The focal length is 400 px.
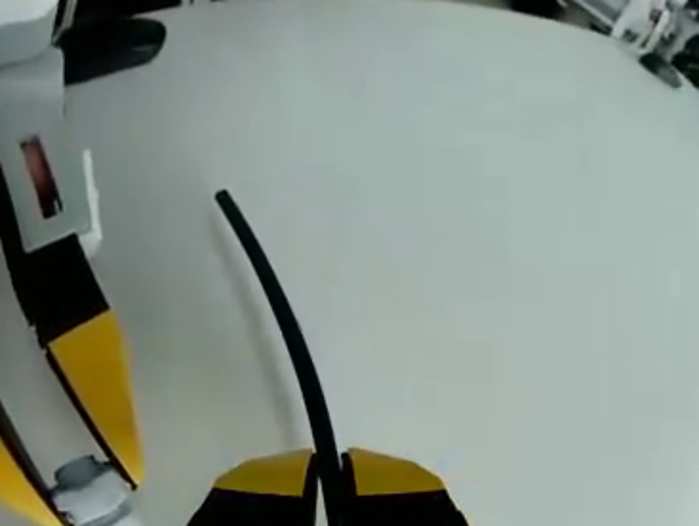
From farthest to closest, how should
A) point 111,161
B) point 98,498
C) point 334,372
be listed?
point 111,161
point 334,372
point 98,498

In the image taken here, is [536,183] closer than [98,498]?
No

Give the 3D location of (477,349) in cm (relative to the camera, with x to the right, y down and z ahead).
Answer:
(5.7, 3.8, 17.0)

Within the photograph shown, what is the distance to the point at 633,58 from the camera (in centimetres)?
53.5

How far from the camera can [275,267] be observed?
17.5 centimetres

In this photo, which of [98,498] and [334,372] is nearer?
[98,498]

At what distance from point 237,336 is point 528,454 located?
133mm

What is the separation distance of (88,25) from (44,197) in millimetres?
247

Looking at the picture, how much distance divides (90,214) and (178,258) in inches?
2.90

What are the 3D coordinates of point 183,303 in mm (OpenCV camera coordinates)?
(-68, 17, 157)

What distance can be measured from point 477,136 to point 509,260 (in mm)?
102

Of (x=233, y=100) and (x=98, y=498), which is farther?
(x=233, y=100)

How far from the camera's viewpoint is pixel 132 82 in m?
0.235

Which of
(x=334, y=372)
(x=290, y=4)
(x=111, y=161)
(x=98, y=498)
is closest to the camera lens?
(x=98, y=498)

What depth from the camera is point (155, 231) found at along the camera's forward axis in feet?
0.569

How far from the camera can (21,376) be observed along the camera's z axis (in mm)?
123

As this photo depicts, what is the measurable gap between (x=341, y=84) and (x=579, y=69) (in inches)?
13.27

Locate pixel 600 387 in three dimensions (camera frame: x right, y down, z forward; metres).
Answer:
(0.128, 0.063, 0.169)

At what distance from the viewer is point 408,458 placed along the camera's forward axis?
140 mm

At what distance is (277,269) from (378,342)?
0.054 m

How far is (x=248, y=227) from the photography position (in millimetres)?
180

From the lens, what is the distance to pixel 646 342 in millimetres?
189

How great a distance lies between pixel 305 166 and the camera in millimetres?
212
